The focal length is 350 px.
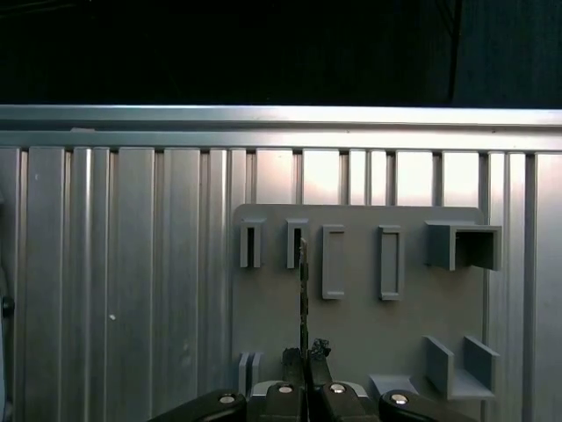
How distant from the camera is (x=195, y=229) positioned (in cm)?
29.5

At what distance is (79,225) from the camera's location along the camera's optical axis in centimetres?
29.6

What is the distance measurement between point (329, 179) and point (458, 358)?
0.597 ft

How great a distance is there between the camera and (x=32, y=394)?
0.980ft

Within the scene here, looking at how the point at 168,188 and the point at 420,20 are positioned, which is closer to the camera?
the point at 168,188

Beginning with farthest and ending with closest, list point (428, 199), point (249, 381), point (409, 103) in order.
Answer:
1. point (409, 103)
2. point (428, 199)
3. point (249, 381)

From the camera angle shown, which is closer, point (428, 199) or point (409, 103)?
point (428, 199)

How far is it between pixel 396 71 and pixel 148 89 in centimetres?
79.7

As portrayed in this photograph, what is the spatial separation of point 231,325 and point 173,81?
1021 mm

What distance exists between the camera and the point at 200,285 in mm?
295

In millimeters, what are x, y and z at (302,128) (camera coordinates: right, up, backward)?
(19, 73, -295)

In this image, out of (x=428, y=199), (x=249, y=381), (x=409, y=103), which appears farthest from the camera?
(x=409, y=103)

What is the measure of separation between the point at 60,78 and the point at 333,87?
0.893 meters

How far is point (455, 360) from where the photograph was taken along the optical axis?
0.933 feet

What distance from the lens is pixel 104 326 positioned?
297 millimetres

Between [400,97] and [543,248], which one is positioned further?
[400,97]

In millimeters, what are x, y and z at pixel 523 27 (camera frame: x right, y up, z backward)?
(791, 609, -1116)

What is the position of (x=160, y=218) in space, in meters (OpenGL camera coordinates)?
(-0.102, -0.002, -0.296)

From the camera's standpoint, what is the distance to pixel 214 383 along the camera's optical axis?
0.968 feet

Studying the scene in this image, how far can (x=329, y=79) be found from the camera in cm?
110.7

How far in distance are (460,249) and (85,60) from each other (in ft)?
4.160

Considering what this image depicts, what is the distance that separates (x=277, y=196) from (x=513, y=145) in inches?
8.06

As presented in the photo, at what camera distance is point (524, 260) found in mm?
292
